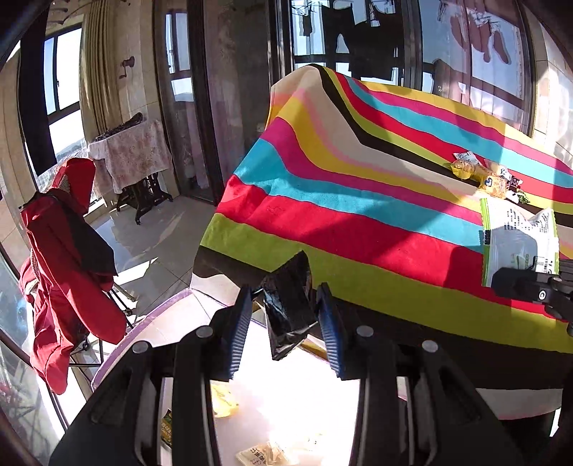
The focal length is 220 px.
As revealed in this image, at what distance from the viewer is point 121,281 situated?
105.3cm

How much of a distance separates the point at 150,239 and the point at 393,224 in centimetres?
156.5

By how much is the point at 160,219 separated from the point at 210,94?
100.2 cm

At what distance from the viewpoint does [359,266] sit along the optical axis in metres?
0.17

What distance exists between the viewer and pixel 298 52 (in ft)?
2.48

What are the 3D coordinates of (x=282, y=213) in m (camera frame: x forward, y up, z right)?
(0.237, 0.025, -0.005)

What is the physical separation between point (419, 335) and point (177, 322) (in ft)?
1.10

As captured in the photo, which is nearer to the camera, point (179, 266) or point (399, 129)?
point (399, 129)

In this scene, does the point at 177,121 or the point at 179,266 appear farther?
the point at 177,121

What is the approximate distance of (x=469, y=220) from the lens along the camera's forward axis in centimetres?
22.0

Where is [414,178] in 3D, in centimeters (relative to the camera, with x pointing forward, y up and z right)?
(31.7, 9.7, 21.3)

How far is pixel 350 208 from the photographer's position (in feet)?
0.79

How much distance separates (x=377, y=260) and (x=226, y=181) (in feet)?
5.11

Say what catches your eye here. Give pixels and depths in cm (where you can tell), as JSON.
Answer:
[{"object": "striped table", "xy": [358, 200], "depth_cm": 25.5}, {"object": "stand", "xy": [61, 265]}, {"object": "small black snack packet", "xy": [288, 304], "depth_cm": 10.2}]

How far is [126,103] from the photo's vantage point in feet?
4.47

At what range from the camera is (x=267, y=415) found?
0.23 metres

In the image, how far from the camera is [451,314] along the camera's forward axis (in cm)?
12.6
